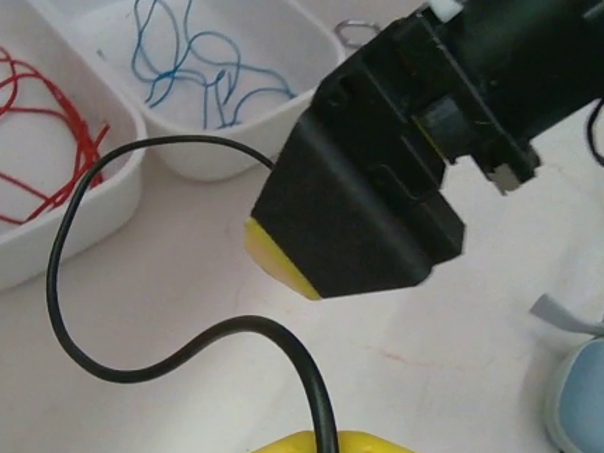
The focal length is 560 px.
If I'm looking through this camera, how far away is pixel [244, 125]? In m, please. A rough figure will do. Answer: 0.37 m from the camera.
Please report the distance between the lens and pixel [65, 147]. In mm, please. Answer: It's roughly 418 mm from the lens.
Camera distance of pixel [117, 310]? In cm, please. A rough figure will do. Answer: Somewhere near 35 cm.
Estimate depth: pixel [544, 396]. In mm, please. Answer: 349 mm.
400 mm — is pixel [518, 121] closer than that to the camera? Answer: Yes.
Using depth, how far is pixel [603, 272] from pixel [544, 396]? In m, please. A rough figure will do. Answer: Best guess: 0.12 m.
